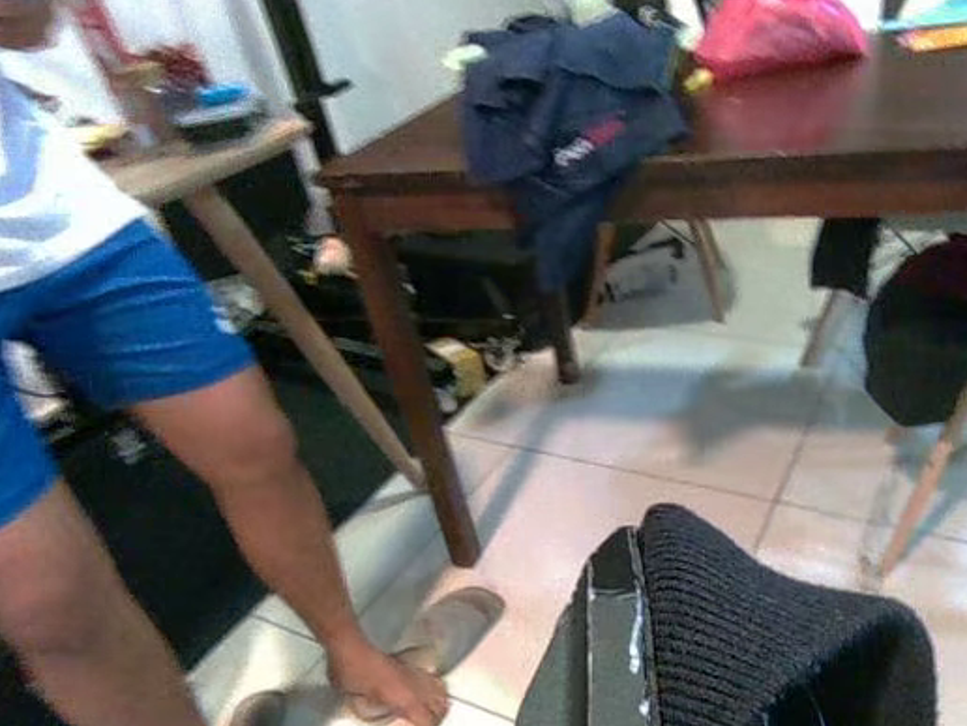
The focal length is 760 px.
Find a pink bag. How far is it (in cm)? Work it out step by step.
Location: (773, 25)
Opposite edges: (702, 35), (849, 9)
Apparent span = sqrt((849 - 702)**2 + (35 - 9)**2) = 149 px
Actual span ~ 18.4 cm
Distance from the camera = focal length * actual span / apparent span = 760 * 18.4 / 149 = 93.9 cm
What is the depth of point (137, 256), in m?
0.709
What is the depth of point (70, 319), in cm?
69.1
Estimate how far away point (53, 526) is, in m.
0.659
